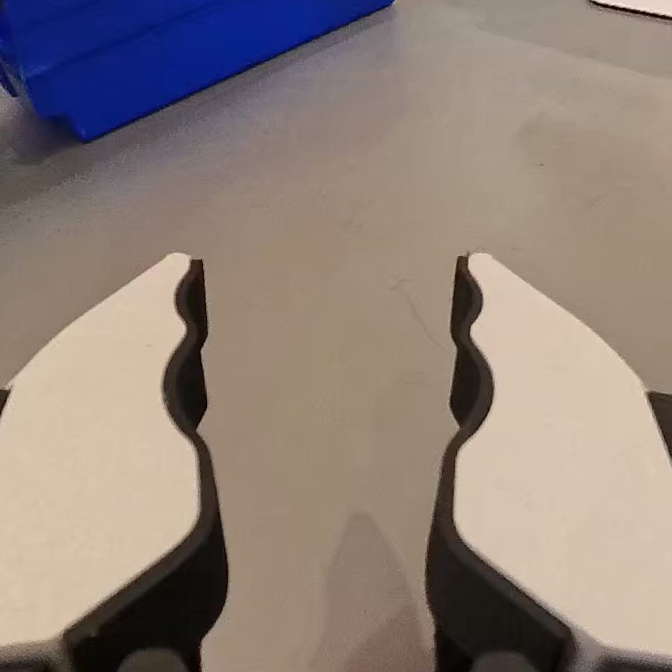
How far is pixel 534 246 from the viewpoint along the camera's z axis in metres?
0.28

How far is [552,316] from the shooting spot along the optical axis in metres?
0.11

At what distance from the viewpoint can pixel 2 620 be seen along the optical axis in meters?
0.06

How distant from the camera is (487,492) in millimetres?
77

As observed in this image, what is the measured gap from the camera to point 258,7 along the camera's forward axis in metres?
0.44

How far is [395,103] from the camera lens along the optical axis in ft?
1.29

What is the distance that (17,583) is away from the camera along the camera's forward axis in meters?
0.07
